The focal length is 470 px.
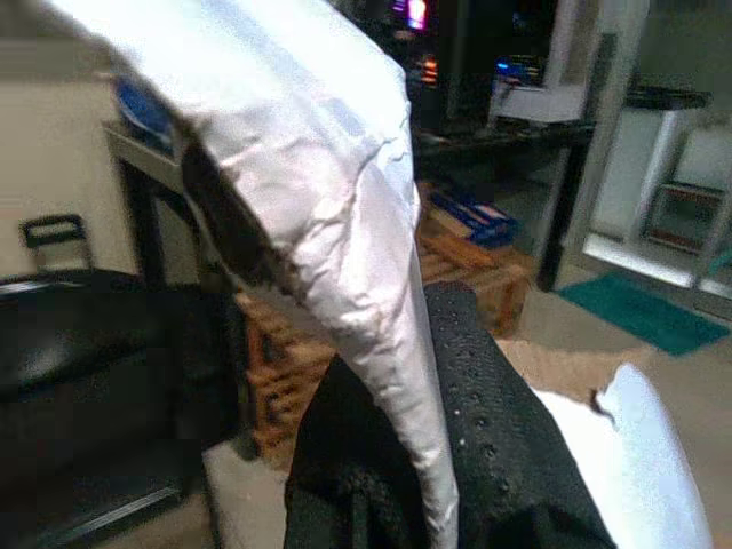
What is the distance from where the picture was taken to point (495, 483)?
0.054m

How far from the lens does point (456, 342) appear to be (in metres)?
0.067

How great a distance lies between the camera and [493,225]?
1233mm

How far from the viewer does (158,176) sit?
2.989ft

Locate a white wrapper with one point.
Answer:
[342,229]

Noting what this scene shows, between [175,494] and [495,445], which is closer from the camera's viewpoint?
[495,445]

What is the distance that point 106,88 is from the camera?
114.2 centimetres

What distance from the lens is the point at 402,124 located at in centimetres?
7.7

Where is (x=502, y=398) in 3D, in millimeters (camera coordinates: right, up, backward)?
(17, -16, -61)

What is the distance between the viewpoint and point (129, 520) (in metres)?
0.599

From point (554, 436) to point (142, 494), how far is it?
0.692m

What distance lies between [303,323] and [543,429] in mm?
34

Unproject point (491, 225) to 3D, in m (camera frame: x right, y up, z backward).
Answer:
(0.320, 0.123, -1.231)

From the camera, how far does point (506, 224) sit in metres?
1.257

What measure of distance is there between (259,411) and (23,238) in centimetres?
74.8

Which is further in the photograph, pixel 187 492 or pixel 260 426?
pixel 260 426

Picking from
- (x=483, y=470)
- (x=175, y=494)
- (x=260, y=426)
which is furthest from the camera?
(x=260, y=426)

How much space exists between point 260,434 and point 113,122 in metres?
0.841
